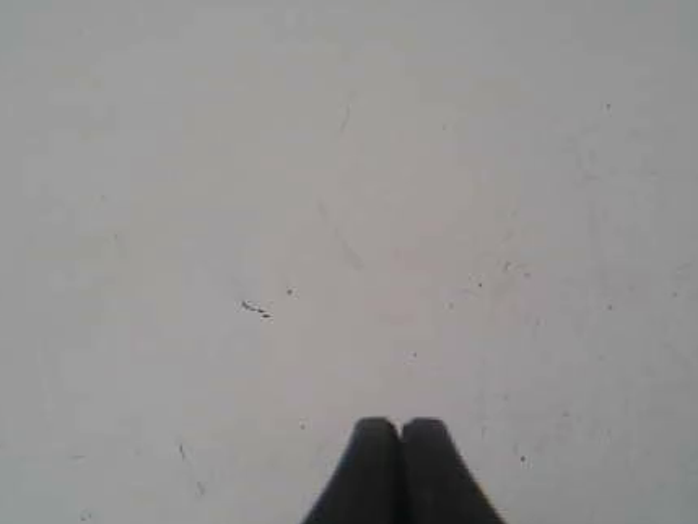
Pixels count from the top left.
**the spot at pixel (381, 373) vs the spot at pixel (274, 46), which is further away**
the spot at pixel (274, 46)

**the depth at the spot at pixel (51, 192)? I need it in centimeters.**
38.0 centimeters

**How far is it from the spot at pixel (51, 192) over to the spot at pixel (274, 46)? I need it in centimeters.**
17.6 centimeters

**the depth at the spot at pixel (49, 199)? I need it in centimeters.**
37.7 centimeters

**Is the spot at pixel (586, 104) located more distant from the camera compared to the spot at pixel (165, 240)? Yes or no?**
yes

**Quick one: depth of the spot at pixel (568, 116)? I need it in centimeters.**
43.2 centimeters

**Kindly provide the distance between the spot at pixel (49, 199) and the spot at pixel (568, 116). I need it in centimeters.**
26.7 centimeters

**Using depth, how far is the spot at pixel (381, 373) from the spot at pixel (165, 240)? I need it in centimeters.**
12.0 centimeters

